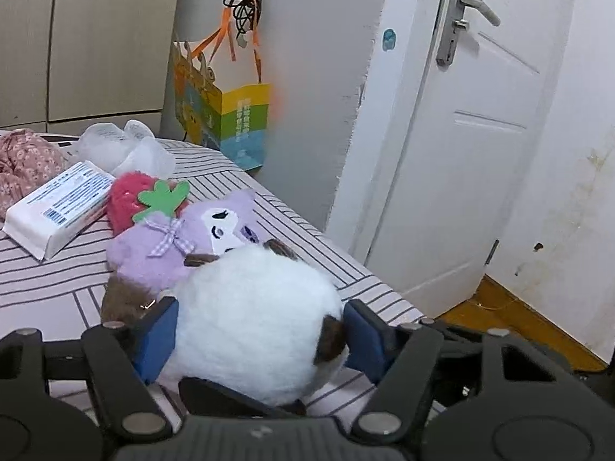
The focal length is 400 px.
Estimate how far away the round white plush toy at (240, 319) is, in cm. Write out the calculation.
Actual size ≈ 6.3 cm
Endpoints: (179, 310), (343, 334)
Size in the image = √((343 − 179)² + (334 − 310)²) = 166 px
Distance from the camera = focal length × actual size ÷ size in the image = 400 × 6.3 ÷ 166 = 15.2 cm
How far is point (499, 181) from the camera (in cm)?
106.6
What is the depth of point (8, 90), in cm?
79.1
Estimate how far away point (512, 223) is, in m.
1.285
